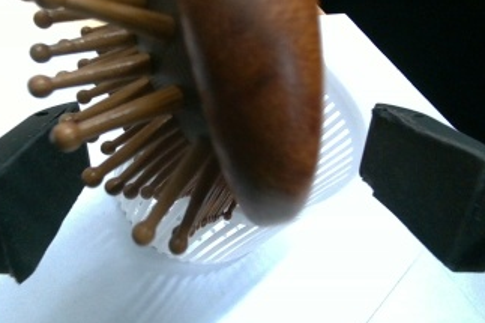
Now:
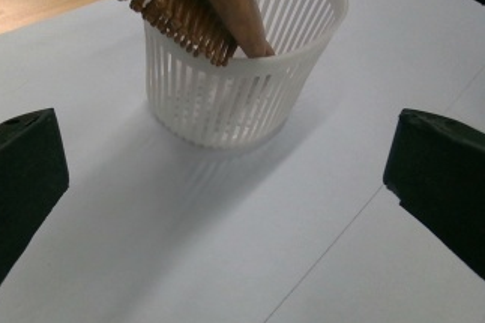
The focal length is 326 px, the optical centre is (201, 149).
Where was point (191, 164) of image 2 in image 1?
[147, 276]
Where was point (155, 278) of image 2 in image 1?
out of view
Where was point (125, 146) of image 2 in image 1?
[70, 236]
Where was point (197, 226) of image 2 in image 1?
out of view
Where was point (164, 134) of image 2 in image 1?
[123, 227]
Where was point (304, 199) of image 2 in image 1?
out of view
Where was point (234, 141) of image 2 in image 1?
[205, 260]
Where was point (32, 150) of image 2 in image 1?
on the gripper
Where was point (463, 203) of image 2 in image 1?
on the gripper
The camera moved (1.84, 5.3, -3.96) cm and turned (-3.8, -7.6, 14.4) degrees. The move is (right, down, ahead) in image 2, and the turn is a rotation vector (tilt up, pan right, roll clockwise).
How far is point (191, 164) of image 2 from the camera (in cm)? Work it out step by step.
In image 1: (147, 276)
Lens distortion: small
With the camera's turn undone = (147, 276) rotated by (3.8, 7.6, -14.4) degrees = (221, 255)
Parallax in y = 255 - 164 = 91 px
Pixels from centre = 255 - 149 = 106 px
Depth = (focal length × move down - pixels from centre × move ahead) / parallax = (326 × 5.3 - 106 × (-3.96)) / 91 = (1727.8 - (-419.76)) / 91 = 2147.56 / 91 = 23.6 cm
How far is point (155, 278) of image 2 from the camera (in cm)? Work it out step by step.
In image 1: out of view, so can't triangulate
Estimated depth ≈ 18.8 cm
